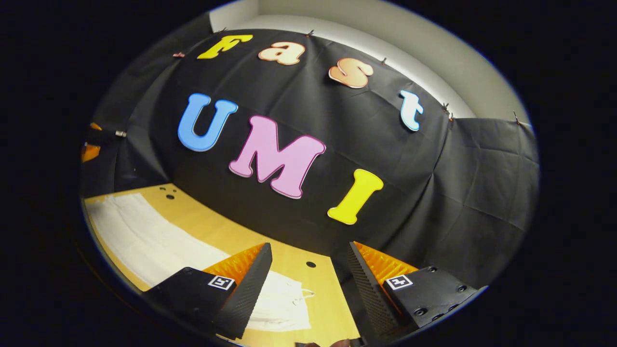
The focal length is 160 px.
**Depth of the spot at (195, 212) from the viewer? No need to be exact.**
approximately 63 cm

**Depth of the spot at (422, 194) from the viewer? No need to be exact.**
approximately 73 cm

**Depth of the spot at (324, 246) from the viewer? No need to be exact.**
approximately 79 cm

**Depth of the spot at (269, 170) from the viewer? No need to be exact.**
approximately 68 cm

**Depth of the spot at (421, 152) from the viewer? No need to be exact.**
approximately 70 cm

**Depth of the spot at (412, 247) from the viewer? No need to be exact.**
approximately 65 cm

